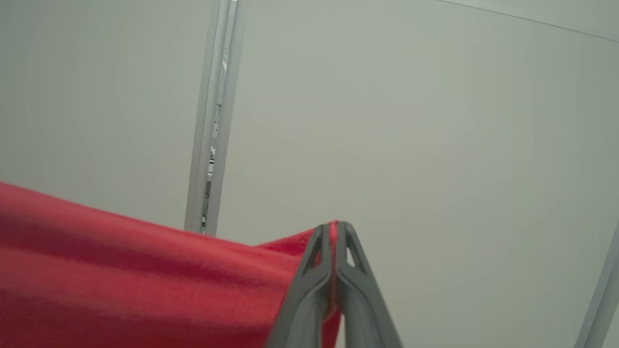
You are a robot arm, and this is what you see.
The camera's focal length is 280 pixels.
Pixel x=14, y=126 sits 29.8 inches from the camera.
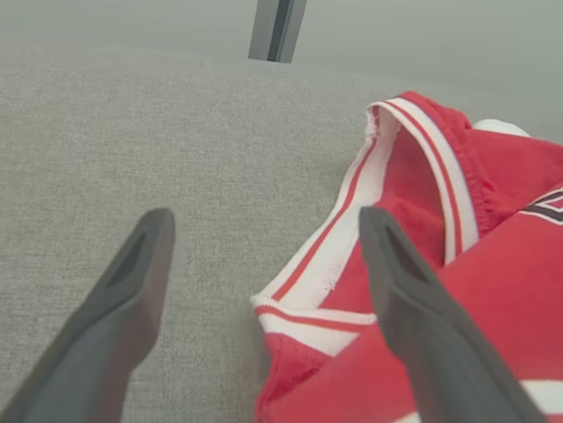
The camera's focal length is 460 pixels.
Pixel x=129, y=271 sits 3.4 inches from the camera.
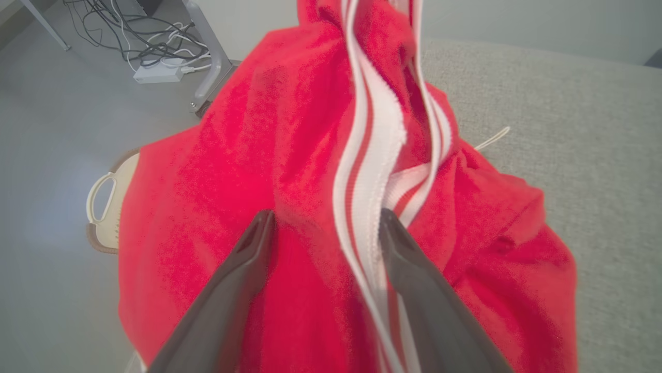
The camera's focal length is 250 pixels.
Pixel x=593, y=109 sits 6.3 inches from the camera.
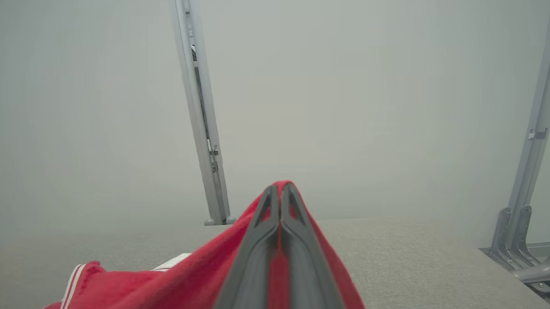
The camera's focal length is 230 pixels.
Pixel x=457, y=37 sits 24.4 inches from the camera.
